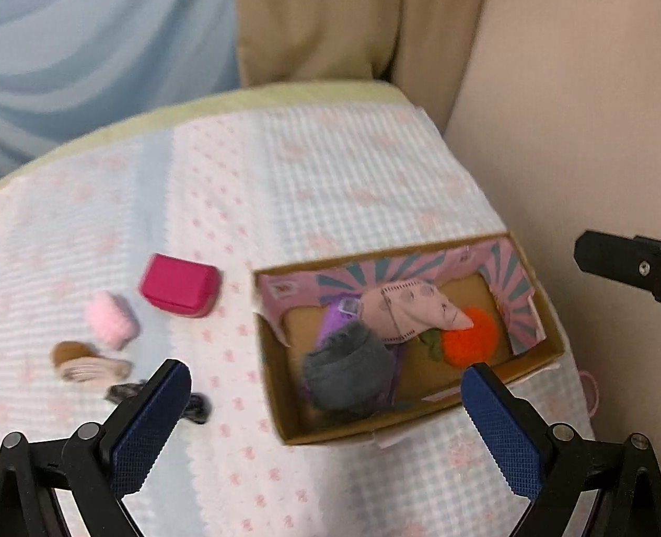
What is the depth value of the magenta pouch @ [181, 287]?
Looks like 38.7cm.
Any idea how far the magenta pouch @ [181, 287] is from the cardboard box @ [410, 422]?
32.1cm
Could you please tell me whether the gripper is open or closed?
It is open.
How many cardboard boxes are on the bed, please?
One cardboard box.
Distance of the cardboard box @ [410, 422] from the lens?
It's about 26.1cm away.
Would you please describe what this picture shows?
A black gripper is held over a bed with a patterned cover, where a cardboard box holds several soft items and a few other small objects lie to its left.
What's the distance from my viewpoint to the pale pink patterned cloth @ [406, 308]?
Estimated at 36.4cm.
